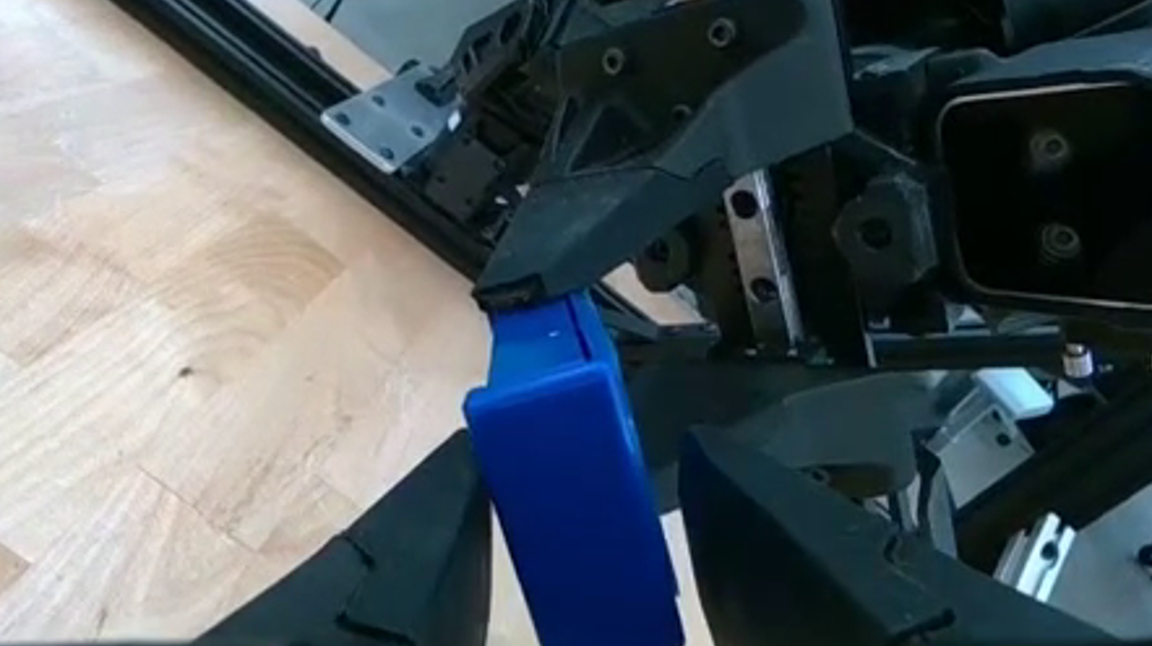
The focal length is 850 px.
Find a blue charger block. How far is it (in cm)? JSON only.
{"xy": [553, 431], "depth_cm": 8.5}
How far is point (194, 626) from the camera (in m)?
0.237
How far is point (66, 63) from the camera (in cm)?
38.8
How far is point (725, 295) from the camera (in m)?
0.193
